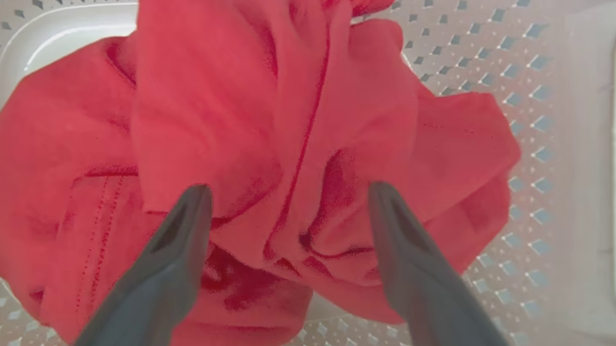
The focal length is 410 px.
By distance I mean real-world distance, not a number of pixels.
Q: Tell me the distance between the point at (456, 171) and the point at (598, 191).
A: 5.3 cm.
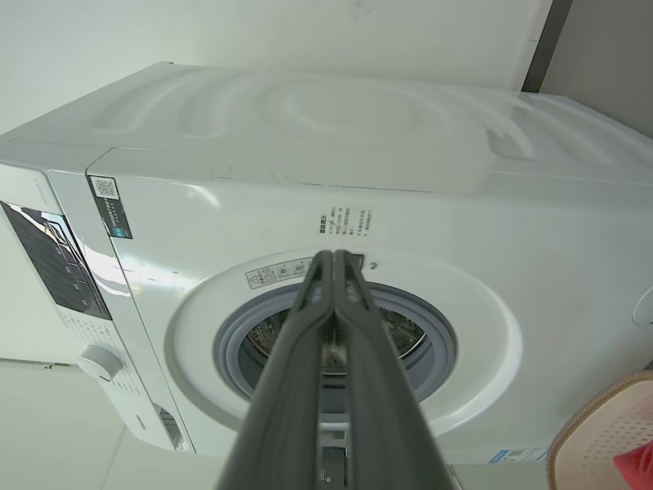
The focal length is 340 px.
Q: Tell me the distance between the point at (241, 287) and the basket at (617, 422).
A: 52.3 cm.
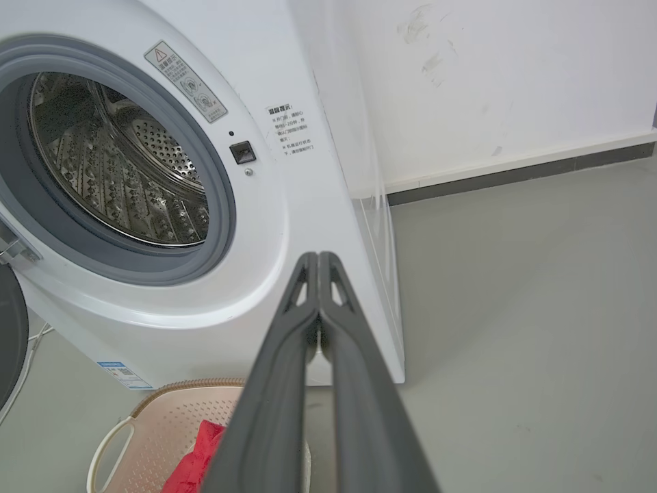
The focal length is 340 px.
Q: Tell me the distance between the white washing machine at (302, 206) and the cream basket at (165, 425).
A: 48.6 cm.
